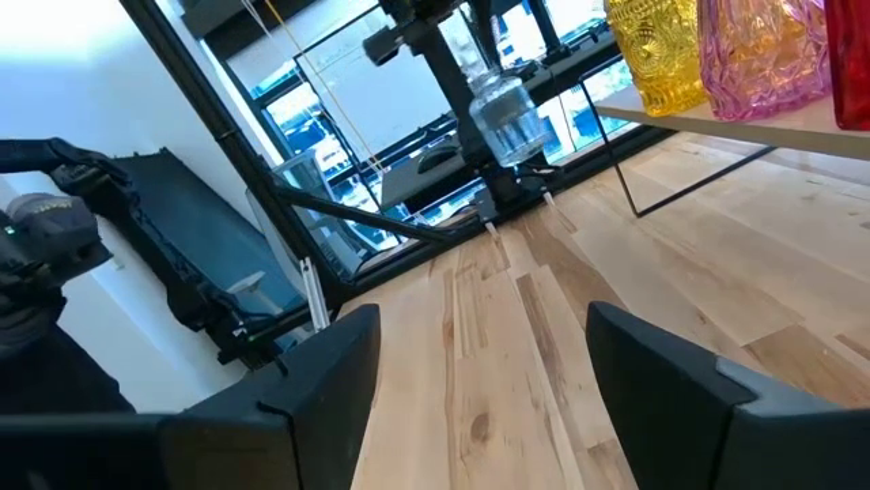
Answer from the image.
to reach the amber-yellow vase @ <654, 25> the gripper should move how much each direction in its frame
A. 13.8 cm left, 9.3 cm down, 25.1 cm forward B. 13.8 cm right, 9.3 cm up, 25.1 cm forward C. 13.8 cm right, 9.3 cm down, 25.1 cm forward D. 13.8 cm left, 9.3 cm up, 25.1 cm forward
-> B
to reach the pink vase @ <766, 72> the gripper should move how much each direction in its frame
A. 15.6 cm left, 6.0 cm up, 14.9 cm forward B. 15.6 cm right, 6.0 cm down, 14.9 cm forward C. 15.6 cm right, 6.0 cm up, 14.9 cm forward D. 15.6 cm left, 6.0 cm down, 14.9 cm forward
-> C
